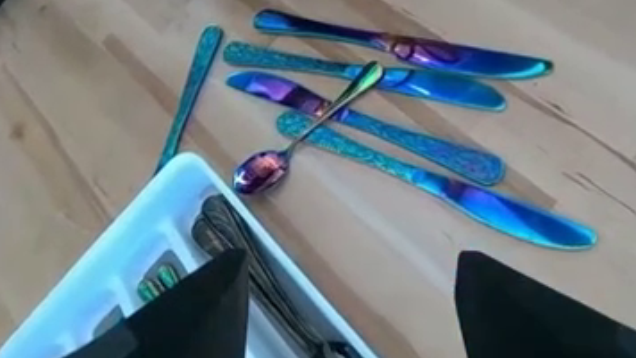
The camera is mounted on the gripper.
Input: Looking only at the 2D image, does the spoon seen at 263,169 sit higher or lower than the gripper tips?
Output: In the 2D image, the spoon seen at 263,169 appears higher than the gripper tips.
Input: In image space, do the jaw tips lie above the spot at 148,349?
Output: Yes.
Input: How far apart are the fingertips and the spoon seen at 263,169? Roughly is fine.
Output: I estimate 32 cm.
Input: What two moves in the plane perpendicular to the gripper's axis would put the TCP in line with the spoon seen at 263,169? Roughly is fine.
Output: It's 4 cm to the left and 9 cm down.
